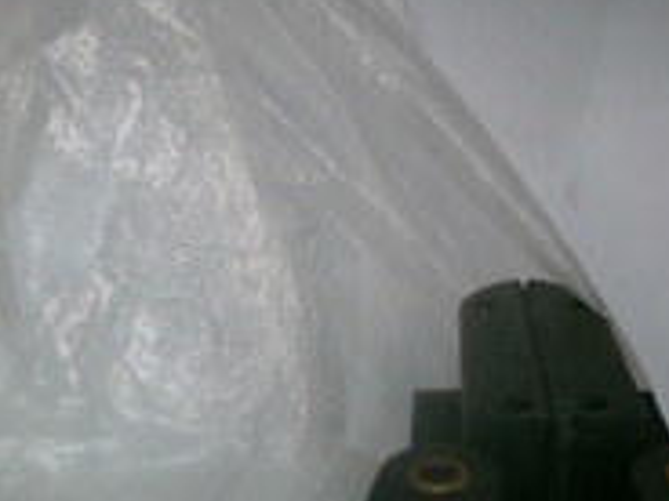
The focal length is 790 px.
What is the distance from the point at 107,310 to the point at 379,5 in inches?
3.36

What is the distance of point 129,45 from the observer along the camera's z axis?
15.5cm

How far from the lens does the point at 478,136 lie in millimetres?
135

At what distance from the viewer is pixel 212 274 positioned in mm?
120

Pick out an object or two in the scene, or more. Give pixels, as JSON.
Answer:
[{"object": "film", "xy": [45, 314]}]

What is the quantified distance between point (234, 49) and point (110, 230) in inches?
1.89

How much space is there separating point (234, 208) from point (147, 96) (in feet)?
0.095

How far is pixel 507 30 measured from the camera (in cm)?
16.0

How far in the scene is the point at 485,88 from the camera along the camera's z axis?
5.99 inches

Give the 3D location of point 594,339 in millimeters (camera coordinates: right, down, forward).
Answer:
(30, 10, 89)

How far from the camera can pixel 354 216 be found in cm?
12.7

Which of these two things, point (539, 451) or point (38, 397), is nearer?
point (539, 451)

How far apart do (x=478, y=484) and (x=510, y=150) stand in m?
0.088

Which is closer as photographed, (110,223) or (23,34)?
(110,223)

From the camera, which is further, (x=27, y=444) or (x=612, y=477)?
(x=27, y=444)

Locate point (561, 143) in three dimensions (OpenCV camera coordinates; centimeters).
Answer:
(4.3, -2.0, 14.6)

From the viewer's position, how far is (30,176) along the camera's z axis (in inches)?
5.10

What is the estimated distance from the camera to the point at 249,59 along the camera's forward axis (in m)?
0.151
